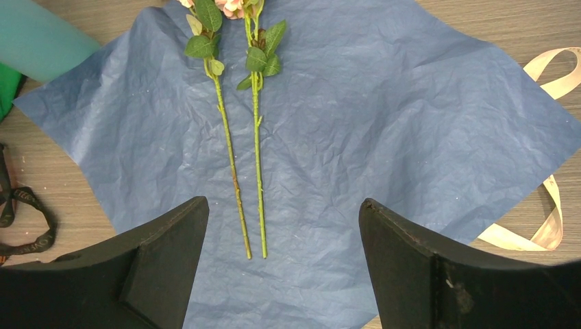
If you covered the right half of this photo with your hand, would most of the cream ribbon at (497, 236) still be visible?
No
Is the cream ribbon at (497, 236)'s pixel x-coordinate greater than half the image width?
Yes
